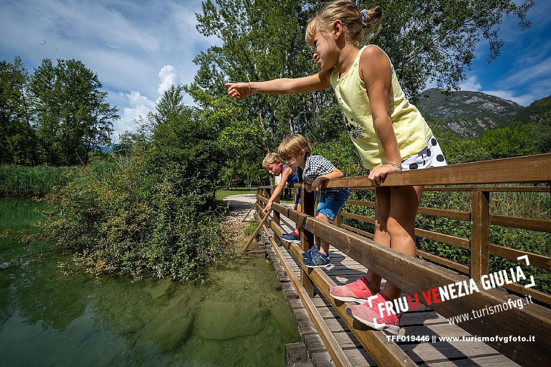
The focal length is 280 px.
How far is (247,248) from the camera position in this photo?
913 centimetres

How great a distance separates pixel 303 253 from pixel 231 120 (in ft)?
53.7

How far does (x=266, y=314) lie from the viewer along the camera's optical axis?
18.0ft

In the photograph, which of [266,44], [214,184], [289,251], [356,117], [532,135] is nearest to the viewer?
[356,117]

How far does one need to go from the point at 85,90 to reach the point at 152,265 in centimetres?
3949

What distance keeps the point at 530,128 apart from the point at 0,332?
74.8m

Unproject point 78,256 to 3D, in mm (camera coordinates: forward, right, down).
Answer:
(8008, -5606, 2068)

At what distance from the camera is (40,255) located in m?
8.70

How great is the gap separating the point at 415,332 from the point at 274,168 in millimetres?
3672

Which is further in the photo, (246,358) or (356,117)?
(246,358)

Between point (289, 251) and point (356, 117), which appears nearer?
point (356, 117)

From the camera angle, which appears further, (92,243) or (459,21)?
(459,21)

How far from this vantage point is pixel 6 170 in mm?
21516

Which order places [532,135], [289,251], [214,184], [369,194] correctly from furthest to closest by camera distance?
[532,135], [214,184], [369,194], [289,251]

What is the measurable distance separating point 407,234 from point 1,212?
839 inches

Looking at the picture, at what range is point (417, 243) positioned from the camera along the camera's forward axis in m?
5.26

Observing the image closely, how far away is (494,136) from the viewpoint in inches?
2351

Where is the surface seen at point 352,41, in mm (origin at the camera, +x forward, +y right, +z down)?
(1530, 421, -775)

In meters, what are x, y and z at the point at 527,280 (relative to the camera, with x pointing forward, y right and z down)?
(3.52, 3.15, 1.22)

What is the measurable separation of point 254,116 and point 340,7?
1993 cm

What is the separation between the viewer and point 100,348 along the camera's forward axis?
460 cm

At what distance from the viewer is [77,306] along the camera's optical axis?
5.84m

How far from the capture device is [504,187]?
2.52m
